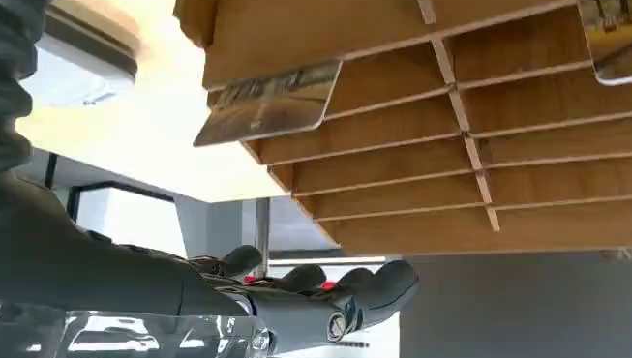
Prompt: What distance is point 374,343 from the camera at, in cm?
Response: ~661.5 cm.

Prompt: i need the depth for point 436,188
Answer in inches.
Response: ~8.6 in.

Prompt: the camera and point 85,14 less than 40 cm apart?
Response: Yes.

